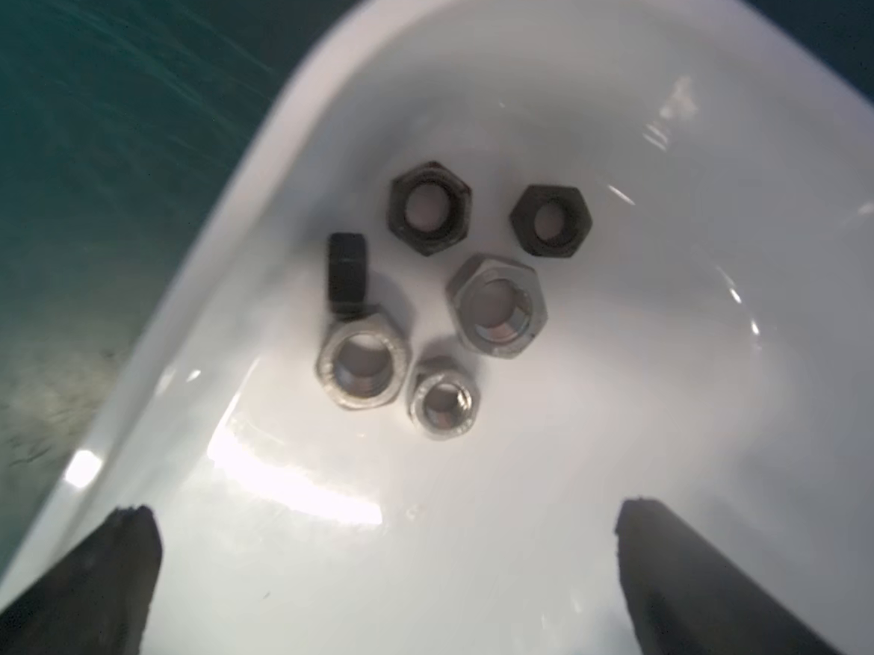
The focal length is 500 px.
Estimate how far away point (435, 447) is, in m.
0.149
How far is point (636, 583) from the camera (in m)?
0.094
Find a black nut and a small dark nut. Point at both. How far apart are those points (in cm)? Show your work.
Black nut: pixel (441, 234), depth: about 13.2 cm
Small dark nut: pixel (346, 277), depth: about 13.1 cm
Difference in the image plane: about 2.7 cm
Depth difference = 13.2 - 13.1 = 0.1 cm
Distance = sqrt(difference in the image plane^2 + depth difference^2) = sqrt(2.7^2 + 0.1^2) = 2.7 cm
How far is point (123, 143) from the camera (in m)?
0.135
